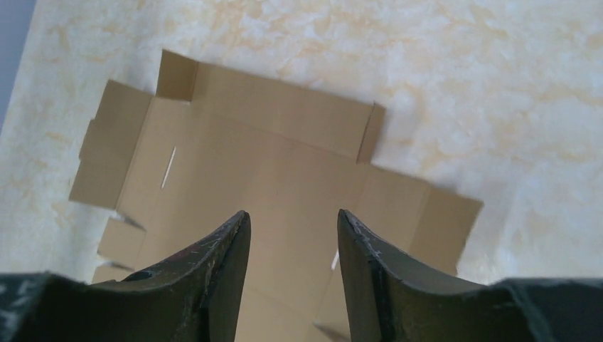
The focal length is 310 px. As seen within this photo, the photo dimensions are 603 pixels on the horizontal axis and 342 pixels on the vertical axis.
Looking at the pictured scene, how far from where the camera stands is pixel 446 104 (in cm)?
30.7

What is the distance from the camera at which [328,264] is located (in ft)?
1.096

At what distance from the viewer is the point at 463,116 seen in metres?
0.301

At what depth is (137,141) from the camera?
0.443 metres

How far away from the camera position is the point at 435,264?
0.974ft

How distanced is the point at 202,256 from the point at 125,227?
1.367ft

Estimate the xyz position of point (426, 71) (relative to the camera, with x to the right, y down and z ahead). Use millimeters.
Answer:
(129, -105, 317)

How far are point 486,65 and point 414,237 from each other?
7.20 inches

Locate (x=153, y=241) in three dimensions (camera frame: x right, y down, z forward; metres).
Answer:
(-0.202, 0.093, 0.417)

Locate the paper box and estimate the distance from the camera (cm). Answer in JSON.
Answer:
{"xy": [263, 164], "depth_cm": 37.1}

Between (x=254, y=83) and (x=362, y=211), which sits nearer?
(x=362, y=211)

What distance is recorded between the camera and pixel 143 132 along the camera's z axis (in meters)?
0.439

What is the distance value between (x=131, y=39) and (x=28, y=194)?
0.321 m

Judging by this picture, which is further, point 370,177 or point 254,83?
point 254,83

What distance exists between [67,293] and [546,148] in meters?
0.348

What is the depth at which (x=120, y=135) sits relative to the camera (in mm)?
445

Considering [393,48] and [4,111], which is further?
[4,111]

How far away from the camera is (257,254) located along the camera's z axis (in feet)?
1.194
